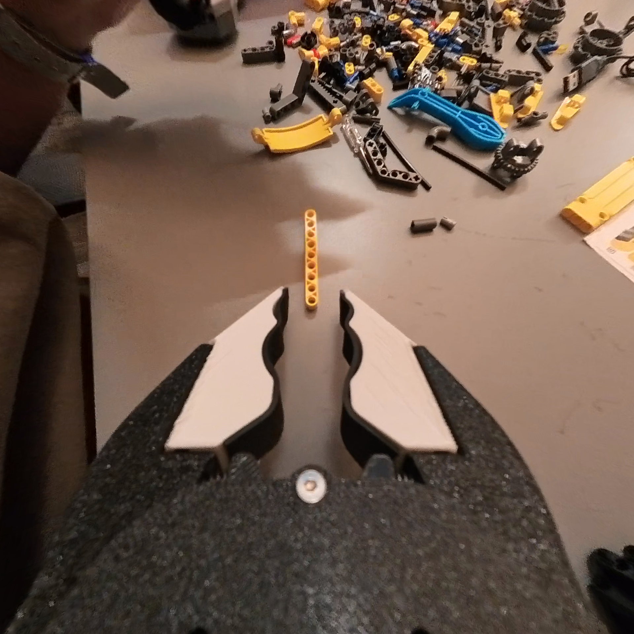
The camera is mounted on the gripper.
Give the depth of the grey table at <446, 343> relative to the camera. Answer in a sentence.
The grey table at <446, 343> lies at roughly 162 millimeters from the camera.
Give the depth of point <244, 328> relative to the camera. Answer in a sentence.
Point <244, 328> lies at roughly 102 millimeters from the camera.
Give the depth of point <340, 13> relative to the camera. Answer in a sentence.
Point <340, 13> lies at roughly 271 millimeters from the camera.
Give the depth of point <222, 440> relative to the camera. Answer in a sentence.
Point <222, 440> lies at roughly 64 millimeters from the camera.
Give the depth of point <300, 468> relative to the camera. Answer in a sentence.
Point <300, 468> lies at roughly 140 millimeters from the camera.
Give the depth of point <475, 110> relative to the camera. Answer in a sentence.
Point <475, 110> lies at roughly 228 millimeters from the camera.
